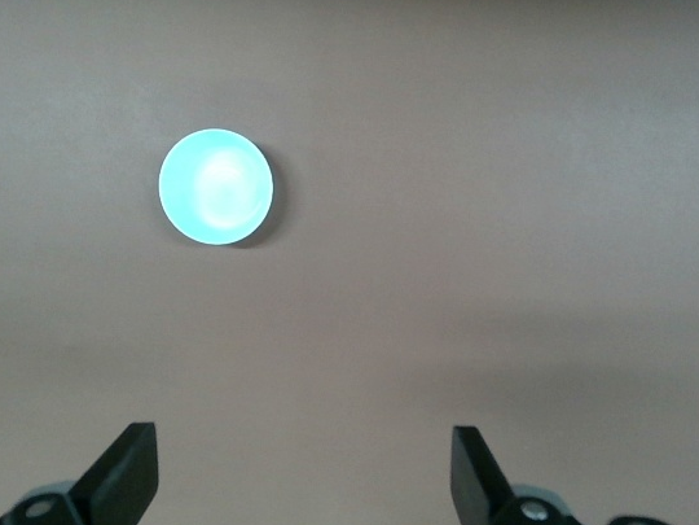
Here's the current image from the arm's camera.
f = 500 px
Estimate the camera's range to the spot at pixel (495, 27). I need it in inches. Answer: 21.4 inches
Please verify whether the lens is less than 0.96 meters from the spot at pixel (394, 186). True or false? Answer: True
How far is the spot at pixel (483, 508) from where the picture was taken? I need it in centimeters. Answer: 11.7 centimeters
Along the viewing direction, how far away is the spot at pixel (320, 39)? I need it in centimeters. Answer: 54.3 centimeters
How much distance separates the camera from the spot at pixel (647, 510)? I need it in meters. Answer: 0.606 meters
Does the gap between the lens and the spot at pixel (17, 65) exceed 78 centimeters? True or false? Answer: False
